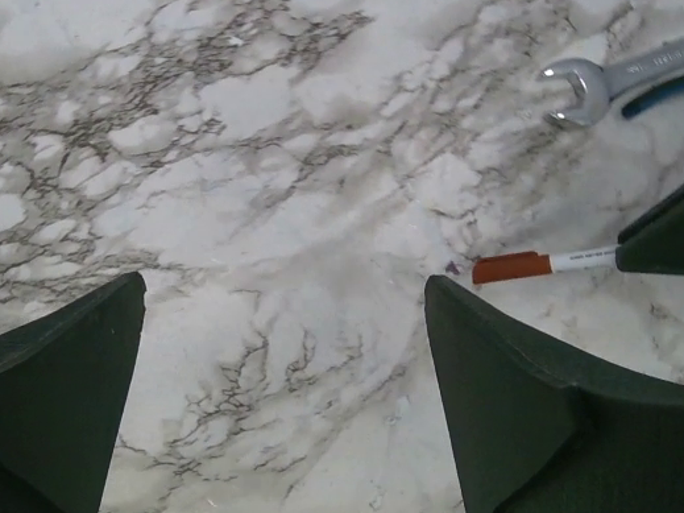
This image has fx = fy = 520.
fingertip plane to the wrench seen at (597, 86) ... 0.202 m
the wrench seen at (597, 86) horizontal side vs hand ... right
